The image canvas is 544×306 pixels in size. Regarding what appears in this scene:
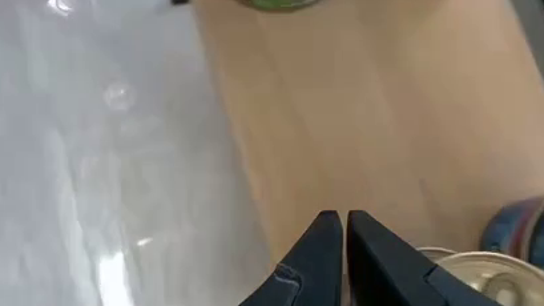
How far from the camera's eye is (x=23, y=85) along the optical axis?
0.37 meters

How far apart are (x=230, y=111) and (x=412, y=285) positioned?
0.18 meters

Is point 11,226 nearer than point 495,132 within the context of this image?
No

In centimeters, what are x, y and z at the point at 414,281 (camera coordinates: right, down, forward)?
(2.3, 2.0, 6.7)

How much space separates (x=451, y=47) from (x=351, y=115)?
0.263 feet

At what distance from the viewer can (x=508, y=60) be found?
0.855ft

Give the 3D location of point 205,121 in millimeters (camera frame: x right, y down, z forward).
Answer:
(-56, -27, 383)

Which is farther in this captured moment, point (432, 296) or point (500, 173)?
point (500, 173)

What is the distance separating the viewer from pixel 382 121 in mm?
242

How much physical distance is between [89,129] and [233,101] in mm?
186

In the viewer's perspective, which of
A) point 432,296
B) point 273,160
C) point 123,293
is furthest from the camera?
point 123,293

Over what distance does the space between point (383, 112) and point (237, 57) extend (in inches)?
3.43

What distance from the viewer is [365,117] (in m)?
0.24

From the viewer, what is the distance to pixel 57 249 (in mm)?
346

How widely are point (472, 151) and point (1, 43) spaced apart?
1.232 ft

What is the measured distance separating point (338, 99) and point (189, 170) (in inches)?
6.83

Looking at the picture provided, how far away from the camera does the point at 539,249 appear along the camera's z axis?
0.18 meters

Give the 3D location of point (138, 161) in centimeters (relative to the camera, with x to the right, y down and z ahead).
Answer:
(-10.9, 0.7, 36.8)

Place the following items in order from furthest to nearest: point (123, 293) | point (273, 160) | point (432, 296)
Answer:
point (123, 293) → point (273, 160) → point (432, 296)

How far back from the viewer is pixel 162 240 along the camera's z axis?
1.168 feet

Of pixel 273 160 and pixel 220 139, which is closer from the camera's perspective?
pixel 273 160

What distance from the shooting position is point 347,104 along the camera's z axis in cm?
24.2

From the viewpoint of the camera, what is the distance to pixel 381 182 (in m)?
0.23
